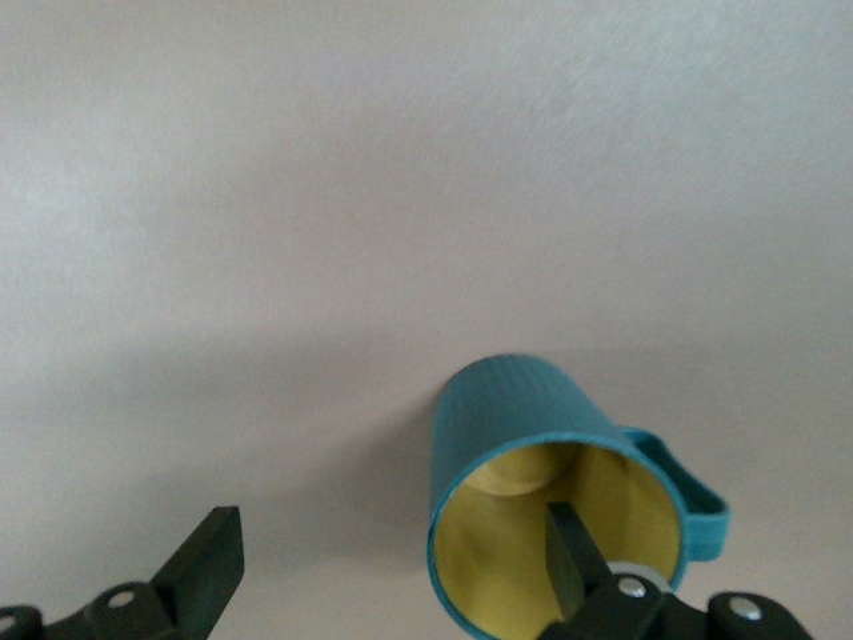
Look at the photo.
<question>tool tip to the teal cup at (533,427), distance please
Options: 11.8 cm | 5.1 cm | 7.8 cm | 17.9 cm</question>
<answer>5.1 cm</answer>
